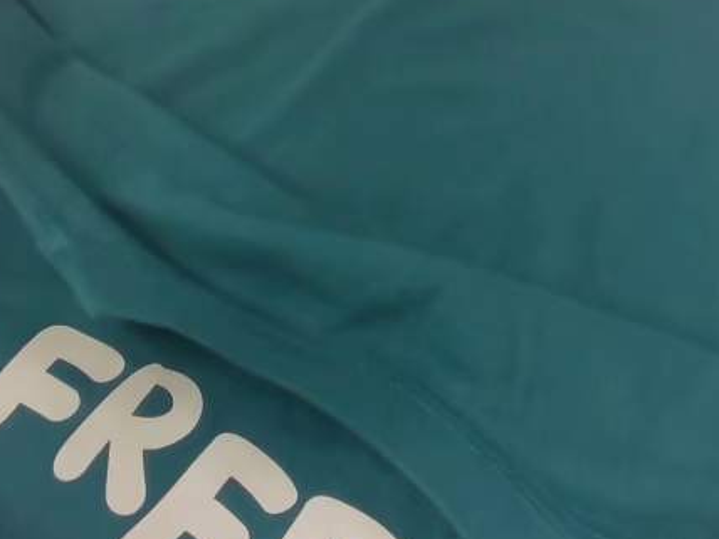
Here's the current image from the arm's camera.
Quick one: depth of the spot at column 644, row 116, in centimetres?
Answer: 40.9
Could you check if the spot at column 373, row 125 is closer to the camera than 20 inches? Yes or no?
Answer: Yes
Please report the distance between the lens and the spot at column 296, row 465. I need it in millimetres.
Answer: 331
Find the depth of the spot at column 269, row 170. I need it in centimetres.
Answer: 40.3
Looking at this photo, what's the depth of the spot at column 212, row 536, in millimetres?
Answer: 319
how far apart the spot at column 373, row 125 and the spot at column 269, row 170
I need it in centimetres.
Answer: 4.7
